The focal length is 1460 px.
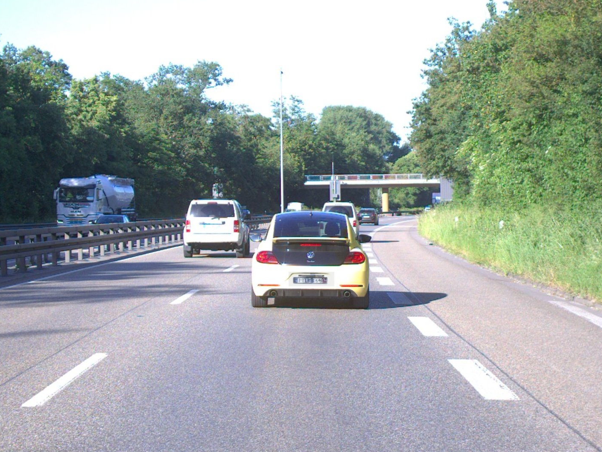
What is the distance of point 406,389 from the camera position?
40.5ft

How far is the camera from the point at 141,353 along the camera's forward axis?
14.9 m

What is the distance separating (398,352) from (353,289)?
16.8 ft

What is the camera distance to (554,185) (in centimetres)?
5183

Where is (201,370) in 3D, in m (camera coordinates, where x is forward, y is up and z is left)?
(13.49, -1.32, 0.92)

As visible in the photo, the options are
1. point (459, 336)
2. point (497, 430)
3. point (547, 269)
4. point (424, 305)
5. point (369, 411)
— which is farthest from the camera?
point (547, 269)

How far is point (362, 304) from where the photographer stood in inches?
815

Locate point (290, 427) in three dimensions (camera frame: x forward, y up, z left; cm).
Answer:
(1018, -139, 8)

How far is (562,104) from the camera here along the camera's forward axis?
49.6 m

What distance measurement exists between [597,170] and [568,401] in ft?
103

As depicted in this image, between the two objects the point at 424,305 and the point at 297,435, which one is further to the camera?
the point at 424,305

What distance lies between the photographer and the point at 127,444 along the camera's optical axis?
9269mm

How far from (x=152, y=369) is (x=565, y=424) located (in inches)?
176

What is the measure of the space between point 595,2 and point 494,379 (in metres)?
36.1

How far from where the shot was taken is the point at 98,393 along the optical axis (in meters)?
11.8

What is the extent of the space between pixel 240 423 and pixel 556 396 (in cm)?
303

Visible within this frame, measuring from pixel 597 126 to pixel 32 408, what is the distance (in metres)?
33.6

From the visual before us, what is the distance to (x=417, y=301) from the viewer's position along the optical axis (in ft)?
78.2

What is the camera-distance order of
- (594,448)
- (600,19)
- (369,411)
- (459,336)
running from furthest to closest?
(600,19), (459,336), (369,411), (594,448)

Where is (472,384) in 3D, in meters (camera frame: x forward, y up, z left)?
(12.78, -1.37, -1.50)

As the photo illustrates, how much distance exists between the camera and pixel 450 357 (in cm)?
1496

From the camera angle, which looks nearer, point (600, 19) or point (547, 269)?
point (547, 269)

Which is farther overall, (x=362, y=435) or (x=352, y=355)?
(x=352, y=355)
